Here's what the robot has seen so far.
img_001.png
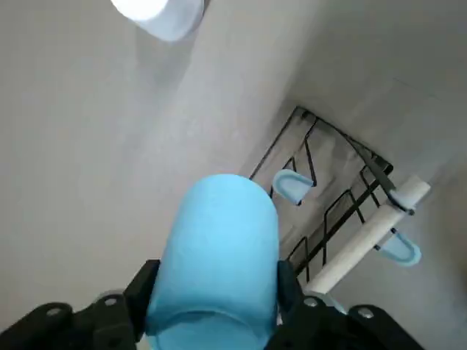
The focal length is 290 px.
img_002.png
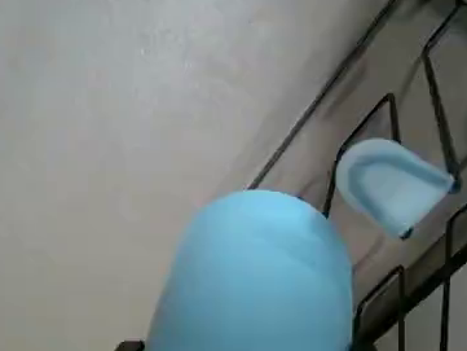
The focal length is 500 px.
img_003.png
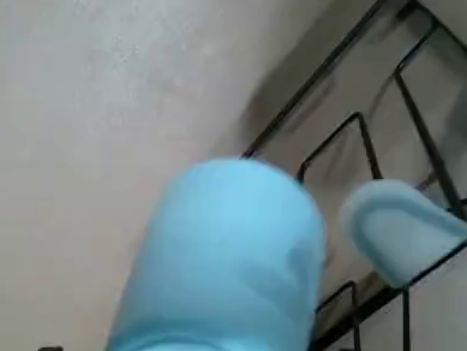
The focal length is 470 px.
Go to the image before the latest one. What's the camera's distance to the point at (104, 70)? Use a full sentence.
The image puts the point at (104, 70) at a depth of 29.9 cm.
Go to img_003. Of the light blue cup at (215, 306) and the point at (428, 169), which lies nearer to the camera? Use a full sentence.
For the light blue cup at (215, 306) versus the point at (428, 169), closer to the camera is the light blue cup at (215, 306).
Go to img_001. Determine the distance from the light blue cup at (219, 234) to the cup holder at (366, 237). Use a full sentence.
A straight line from the light blue cup at (219, 234) to the cup holder at (366, 237) would be 10.8 cm long.
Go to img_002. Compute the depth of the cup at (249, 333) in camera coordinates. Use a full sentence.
The cup at (249, 333) sits 11.8 cm from the camera.
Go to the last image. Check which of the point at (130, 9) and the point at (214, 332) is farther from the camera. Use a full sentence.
When the point at (130, 9) and the point at (214, 332) are compared by camera distance, the farther is the point at (130, 9).
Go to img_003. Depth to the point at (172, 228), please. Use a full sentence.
The estimated depth of the point at (172, 228) from the camera is 14.8 cm.
